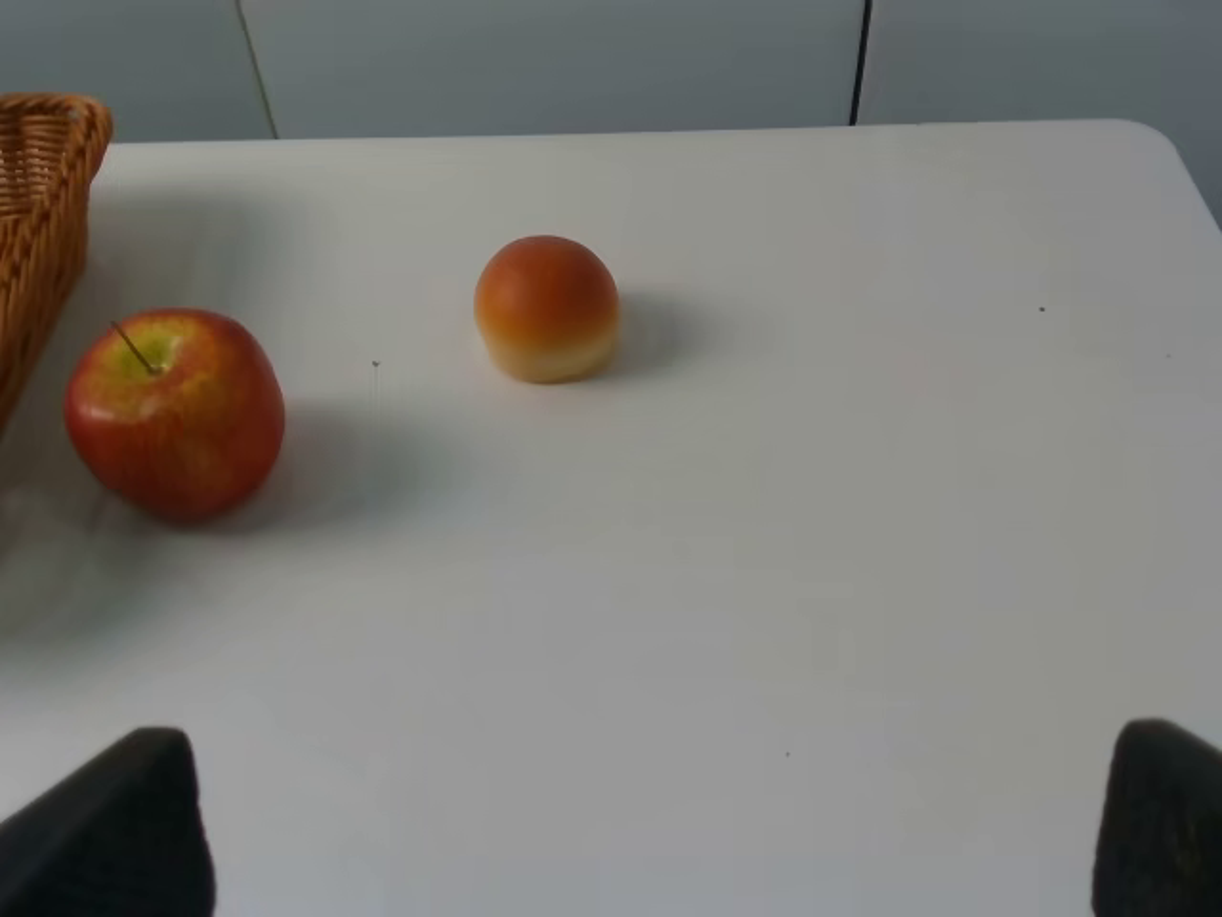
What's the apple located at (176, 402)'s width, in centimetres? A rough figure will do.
About 8 cm, judging by the image.
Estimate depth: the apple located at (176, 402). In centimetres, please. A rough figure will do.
Somewhere near 44 cm.
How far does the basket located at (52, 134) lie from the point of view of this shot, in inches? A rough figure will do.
It's about 24 in away.
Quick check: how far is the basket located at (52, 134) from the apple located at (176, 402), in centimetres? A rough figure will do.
Looks like 25 cm.
